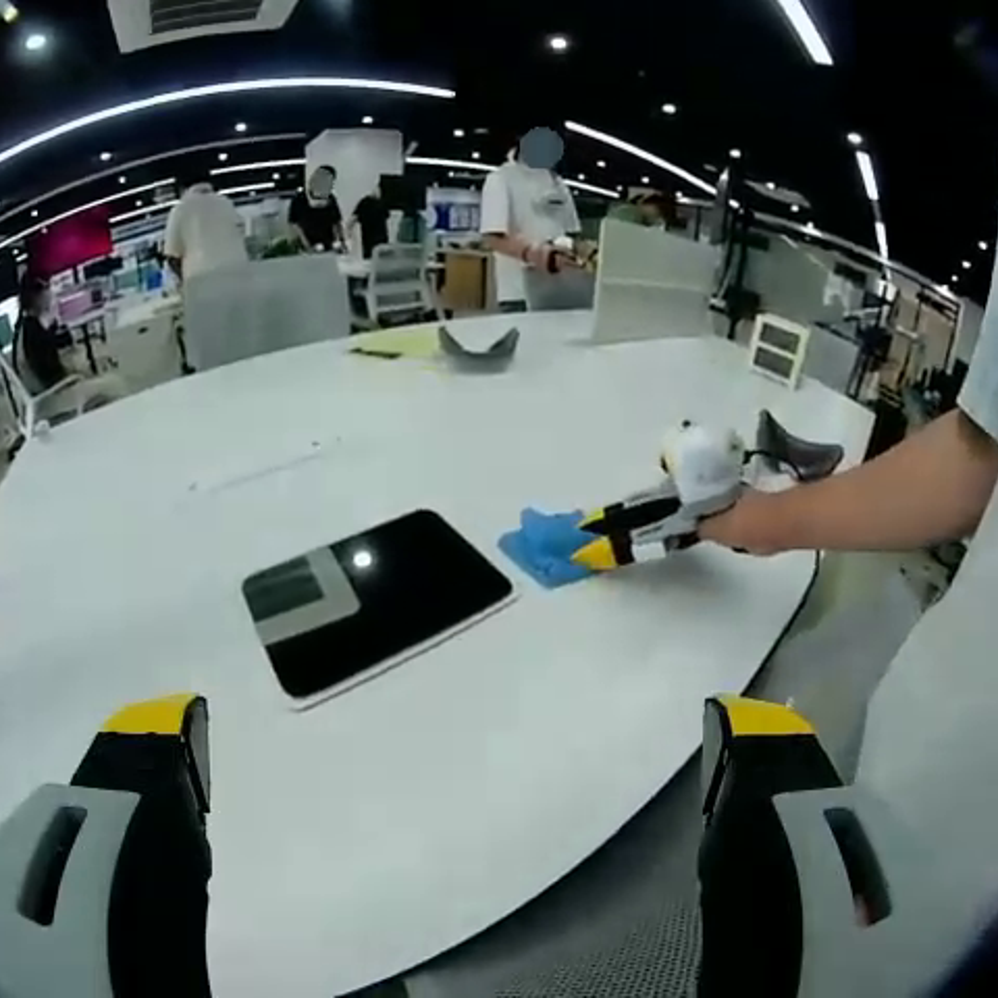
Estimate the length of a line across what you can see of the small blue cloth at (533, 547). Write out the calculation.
Real size ≈ 8.5 cm
Opposite edges: (500, 547), (581, 547)
Size in pixels = 581 - 500 = 81 px
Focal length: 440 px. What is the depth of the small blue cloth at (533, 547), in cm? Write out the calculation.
Distance from the camera = focal length * real size / size in pixels = 440 * 8.5 / 81 = 46.2 cm
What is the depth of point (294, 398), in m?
0.797
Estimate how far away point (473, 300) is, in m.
4.452
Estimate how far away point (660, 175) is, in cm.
401.0
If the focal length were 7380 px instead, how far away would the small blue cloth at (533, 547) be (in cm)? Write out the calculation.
Distance from the camera = focal length * real size / size in pixels = 7380 * 8.5 / 81 = 774.4 cm
